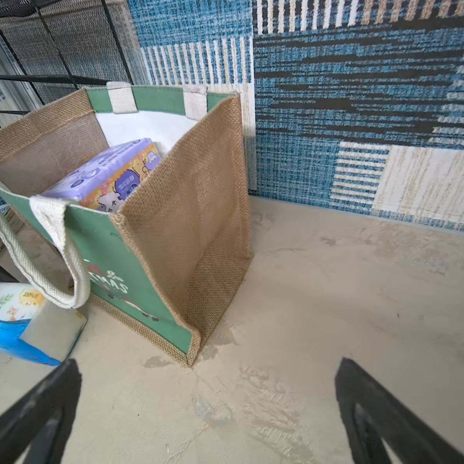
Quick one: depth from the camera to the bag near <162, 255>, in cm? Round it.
23 cm
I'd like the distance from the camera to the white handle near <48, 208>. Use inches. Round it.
7 in
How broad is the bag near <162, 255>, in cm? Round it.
29 cm
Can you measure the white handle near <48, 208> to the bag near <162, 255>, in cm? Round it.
9 cm
